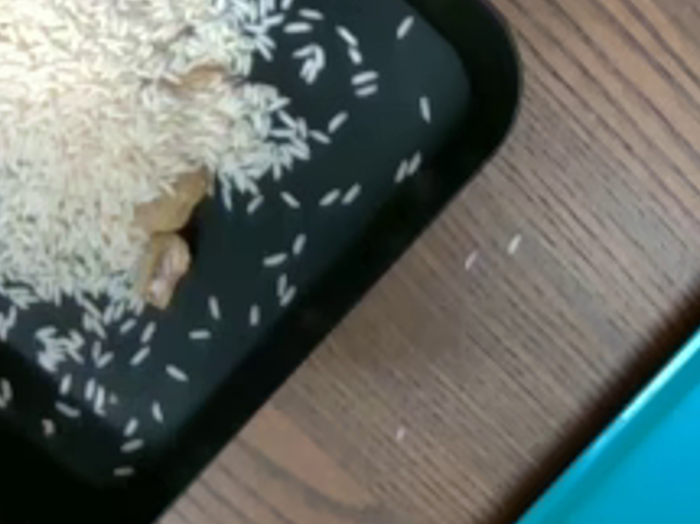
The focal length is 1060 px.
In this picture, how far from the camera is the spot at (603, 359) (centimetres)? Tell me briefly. The spot at (603, 359) lies at roughly 31.4 centimetres from the camera.
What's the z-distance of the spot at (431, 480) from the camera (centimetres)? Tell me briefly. The distance between the lens and the spot at (431, 480) is 32.1 centimetres.
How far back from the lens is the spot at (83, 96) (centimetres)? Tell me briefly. The z-distance from the camera to the spot at (83, 96) is 30.0 centimetres.
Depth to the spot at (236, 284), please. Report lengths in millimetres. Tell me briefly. The spot at (236, 284) appears at a camera distance of 313 millimetres.
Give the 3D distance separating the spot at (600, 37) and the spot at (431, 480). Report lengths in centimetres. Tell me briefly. The 3D distance between the spot at (600, 37) and the spot at (431, 480) comes to 14.0 centimetres.
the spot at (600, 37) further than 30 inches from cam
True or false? false
